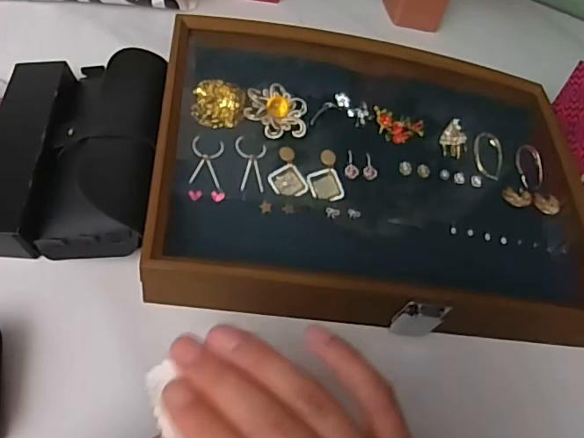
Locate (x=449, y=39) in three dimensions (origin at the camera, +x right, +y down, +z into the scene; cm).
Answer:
(19.2, -20.9, 58.9)

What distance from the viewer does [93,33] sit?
0.475m

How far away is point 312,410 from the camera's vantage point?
0.631ft

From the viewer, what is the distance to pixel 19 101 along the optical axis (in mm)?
370

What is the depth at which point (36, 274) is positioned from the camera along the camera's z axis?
1.086 feet

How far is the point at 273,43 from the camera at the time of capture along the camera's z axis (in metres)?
0.535

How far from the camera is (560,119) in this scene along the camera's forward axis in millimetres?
467

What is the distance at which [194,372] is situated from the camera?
7.74 inches

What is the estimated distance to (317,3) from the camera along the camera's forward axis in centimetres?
55.6

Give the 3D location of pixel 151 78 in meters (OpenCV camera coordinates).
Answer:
(-0.100, -0.108, 0.391)

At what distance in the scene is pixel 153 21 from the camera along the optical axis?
0.495m
